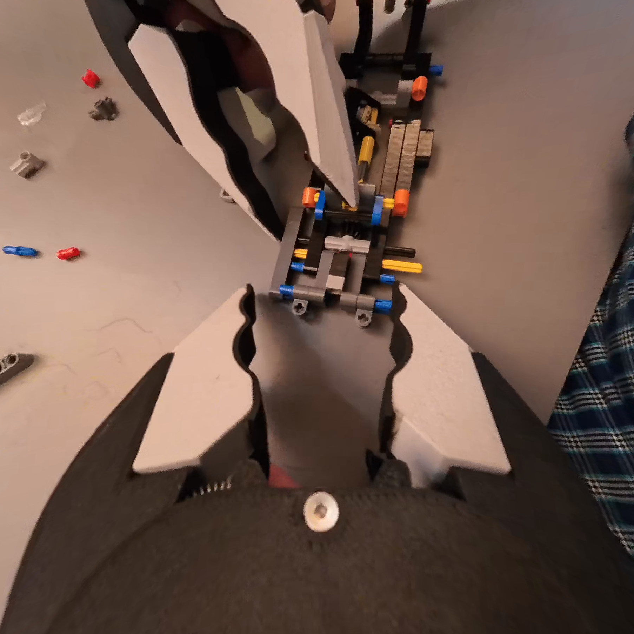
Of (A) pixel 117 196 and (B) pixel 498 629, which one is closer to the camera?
(B) pixel 498 629

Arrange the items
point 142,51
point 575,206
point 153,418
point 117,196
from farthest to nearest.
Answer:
point 117,196
point 575,206
point 142,51
point 153,418

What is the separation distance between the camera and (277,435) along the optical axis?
0.461ft

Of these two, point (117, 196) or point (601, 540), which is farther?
point (117, 196)

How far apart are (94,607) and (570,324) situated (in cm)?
19.0

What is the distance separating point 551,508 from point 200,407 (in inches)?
3.05

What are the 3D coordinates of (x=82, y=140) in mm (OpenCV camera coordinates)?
(-156, -117, 191)

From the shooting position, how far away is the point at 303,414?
142mm

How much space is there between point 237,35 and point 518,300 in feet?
0.621

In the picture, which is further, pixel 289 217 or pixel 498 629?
pixel 289 217

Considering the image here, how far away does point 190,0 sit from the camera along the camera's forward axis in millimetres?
117

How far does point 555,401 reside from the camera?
0.133 meters

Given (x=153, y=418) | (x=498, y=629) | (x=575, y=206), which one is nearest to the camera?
(x=498, y=629)

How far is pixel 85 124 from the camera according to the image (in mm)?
194

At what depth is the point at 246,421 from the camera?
6.9 cm

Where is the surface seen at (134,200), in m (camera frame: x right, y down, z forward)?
(-0.113, -0.072, 0.177)

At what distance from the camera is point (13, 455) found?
5.86 inches

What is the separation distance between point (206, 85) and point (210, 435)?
14.7 centimetres

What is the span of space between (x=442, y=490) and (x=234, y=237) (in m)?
0.154

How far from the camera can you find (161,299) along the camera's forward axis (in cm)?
16.2

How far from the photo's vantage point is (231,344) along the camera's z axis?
0.093m

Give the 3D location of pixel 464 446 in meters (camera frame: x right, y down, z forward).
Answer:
(0.033, 0.029, 0.063)

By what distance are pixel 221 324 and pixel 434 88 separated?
19.8cm
